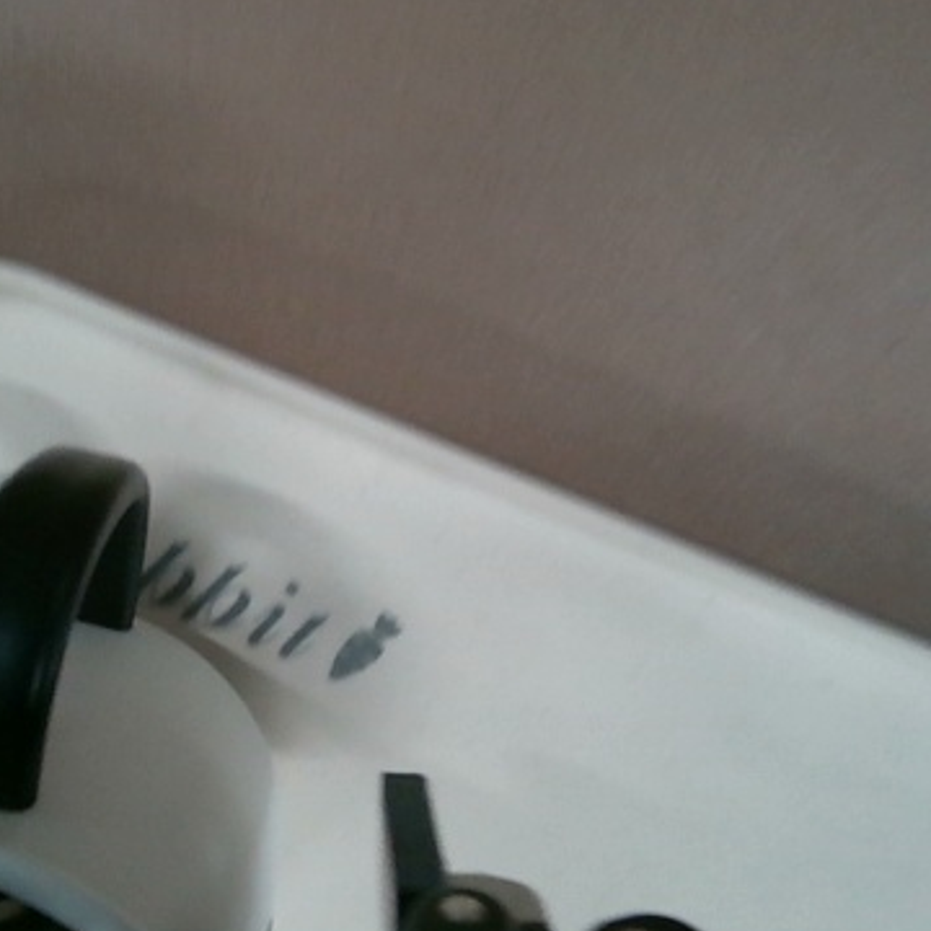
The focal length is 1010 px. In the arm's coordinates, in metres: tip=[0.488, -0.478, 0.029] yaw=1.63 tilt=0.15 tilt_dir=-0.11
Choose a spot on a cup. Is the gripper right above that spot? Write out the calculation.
Cup: at (55, 865)
Spot straight below the gripper: (258, 863)
Offset right in the picture ~ -0.017 m
Offset up in the picture ~ 0.033 m
Picture right, in the arm's axes = (cos(yaw), sin(yaw)) = (cos(1.63), sin(1.63)) = (-0.059, 0.998)
Picture up, in the arm's axes = (-sin(yaw), cos(yaw)) = (-0.998, -0.059)
Move = offset right * picture right + offset up * picture up = -0.017 * (-0.059, 0.998) + 0.033 * (-0.998, -0.059) = (-0.032, -0.019) m
Goal = tip + move = (0.488, -0.478) + (-0.032, -0.019) = (0.456, -0.497) m
Distance to move = sqrt((-0.032)**2 + (-0.019)**2) = 0.037 m
Lined up (within 0.02 m)? 0.037 >= 0.02, so no
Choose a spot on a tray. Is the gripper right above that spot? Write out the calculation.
Tray: at (831, 761)
Spot straight below the gripper: (258, 863)
Offset right in the picture ~ 0.108 m
Offset up in the picture ~ 0.000 m
Picture right, in the arm's axes = (cos(yaw), sin(yaw)) = (cos(1.63), sin(1.63)) = (-0.059, 0.998)
Picture up, in the arm's axes = (-sin(yaw), cos(yaw)) = (-0.998, -0.059)
Move = offset right * picture right + offset up * picture up = 0.108 * (-0.059, 0.998) + 0.000 * (-0.998, -0.059) = (-0.006, 0.108) m
Goal = tip + move = (0.488, -0.478) + (-0.006, 0.108) = (0.482, -0.370) m
Distance to move = sqrt((-0.006)**2 + 0.108**2) = 0.108 m
Lined up (within 0.02 m)? 0.108 >= 0.02, so no
